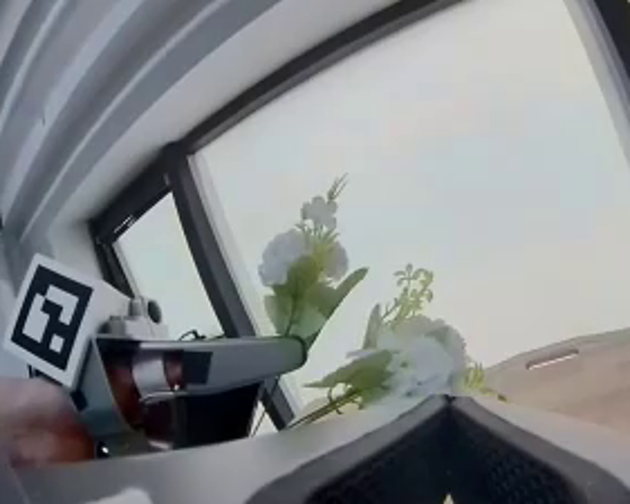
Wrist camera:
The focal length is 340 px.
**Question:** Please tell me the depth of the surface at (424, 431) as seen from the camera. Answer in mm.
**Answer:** 89 mm

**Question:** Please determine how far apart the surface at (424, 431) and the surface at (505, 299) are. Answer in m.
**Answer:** 1.011 m

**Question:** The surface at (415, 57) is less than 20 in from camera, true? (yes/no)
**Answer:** no

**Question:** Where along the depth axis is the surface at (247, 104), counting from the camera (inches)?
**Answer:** 49.1 in

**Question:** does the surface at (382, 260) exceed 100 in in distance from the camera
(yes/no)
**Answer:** no

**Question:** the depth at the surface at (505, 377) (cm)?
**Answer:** 60.9 cm

